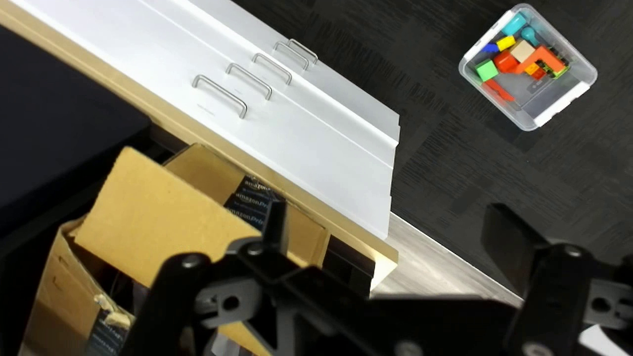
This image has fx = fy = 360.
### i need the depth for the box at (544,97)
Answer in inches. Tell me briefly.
The box at (544,97) is at a depth of 46.8 inches.

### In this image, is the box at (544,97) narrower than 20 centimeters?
no

